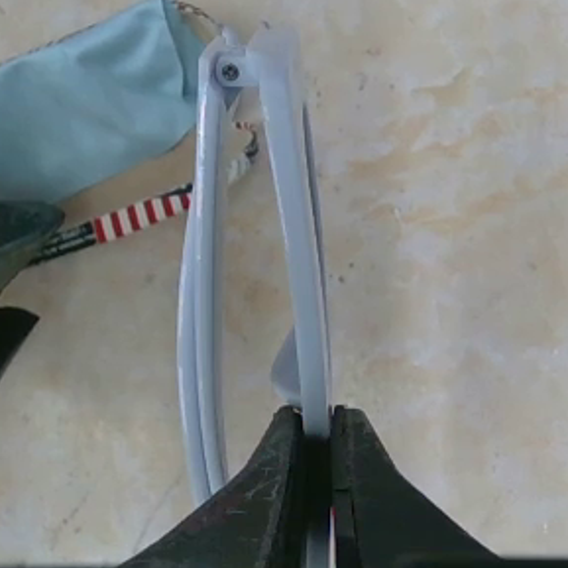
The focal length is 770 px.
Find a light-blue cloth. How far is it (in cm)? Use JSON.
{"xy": [75, 113], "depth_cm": 34.9}
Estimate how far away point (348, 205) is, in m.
0.36
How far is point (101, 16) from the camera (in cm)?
38.8
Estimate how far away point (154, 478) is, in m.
0.37
